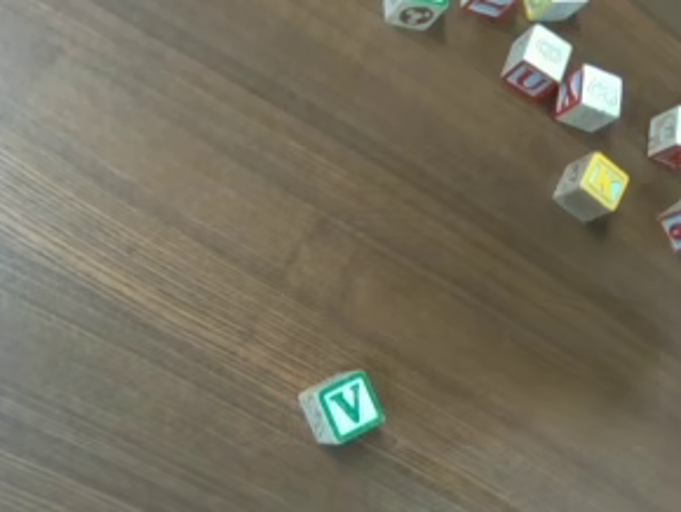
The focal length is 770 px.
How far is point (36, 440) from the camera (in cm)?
36.2
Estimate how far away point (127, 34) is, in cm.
42.2
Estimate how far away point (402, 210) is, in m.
0.462
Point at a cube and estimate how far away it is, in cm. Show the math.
Location: (341, 405)
Endpoints: (311, 423), (374, 392)
Apparent size = √((374 - 311)² + (423 - 392)²) = 70 px
Actual size ≈ 3.6 cm
Depth = focal length · actual size / apparent size = 770 · 3.6 / 70 = 39.6 cm
